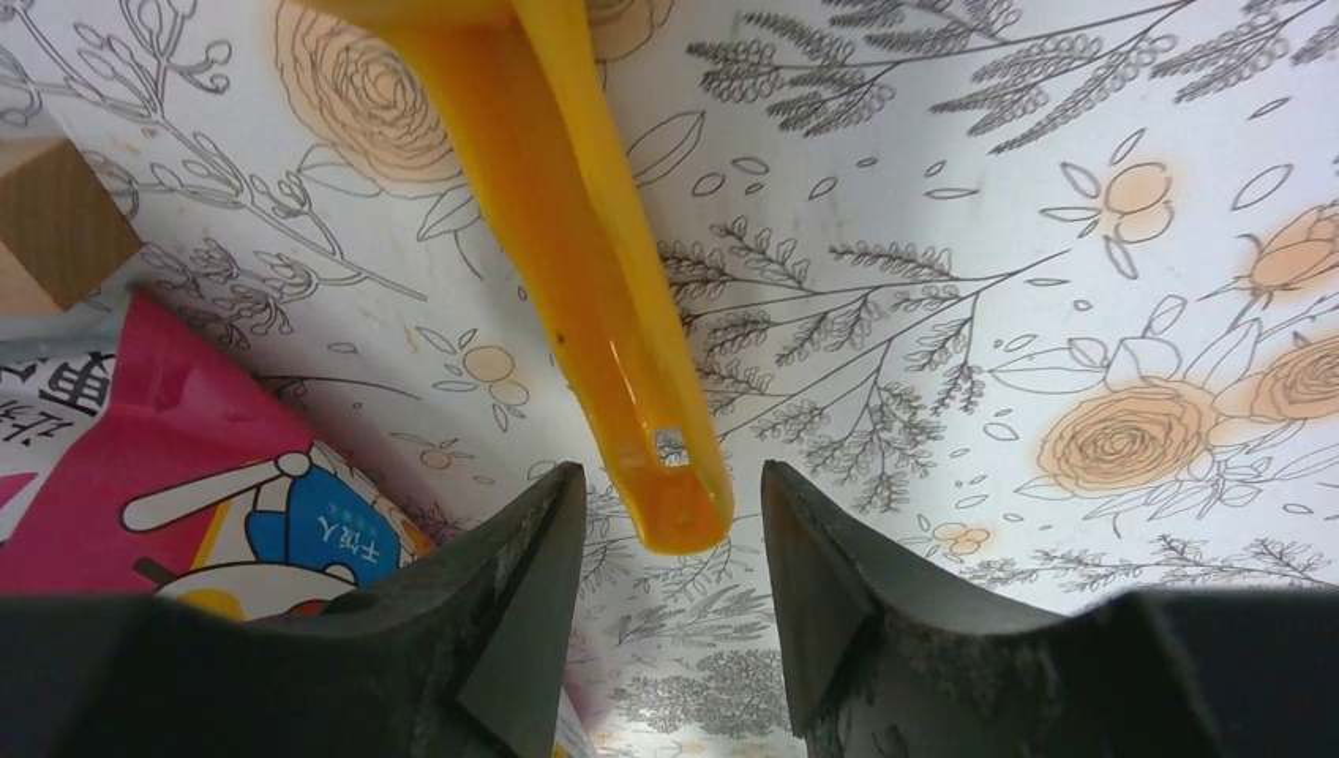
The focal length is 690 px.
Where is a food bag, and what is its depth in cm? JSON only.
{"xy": [179, 493], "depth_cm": 13.4}
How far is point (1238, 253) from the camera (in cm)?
13.2
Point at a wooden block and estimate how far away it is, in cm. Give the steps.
Position in the image: (67, 236)
Opposite edges: (71, 142), (71, 305)
Span in the image = 305 - 142 = 163 px
True span ≈ 3.2 cm
Depth = focal length * true span / span in the image = 690 * 3.2 / 163 = 13.5 cm
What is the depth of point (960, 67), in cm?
11.2
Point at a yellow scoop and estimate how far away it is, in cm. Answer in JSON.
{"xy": [499, 56], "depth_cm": 11.0}
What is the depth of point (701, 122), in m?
0.121
